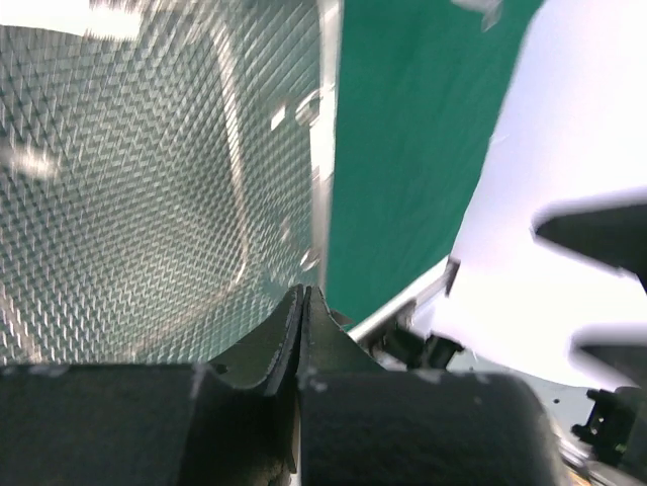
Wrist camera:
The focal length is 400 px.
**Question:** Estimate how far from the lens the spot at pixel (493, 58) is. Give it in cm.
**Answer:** Somewhere near 58.9 centimeters.

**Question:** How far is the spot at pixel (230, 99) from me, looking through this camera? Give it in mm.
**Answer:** That's 256 millimeters.

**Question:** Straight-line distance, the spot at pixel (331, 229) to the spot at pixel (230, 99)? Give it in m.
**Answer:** Straight line: 0.194 meters.

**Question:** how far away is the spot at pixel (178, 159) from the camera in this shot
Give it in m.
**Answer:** The spot at pixel (178, 159) sits about 0.244 meters away.

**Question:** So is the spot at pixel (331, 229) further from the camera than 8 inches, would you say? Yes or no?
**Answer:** Yes.

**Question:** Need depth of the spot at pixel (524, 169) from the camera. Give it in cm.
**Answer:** The depth is 77.5 centimeters.

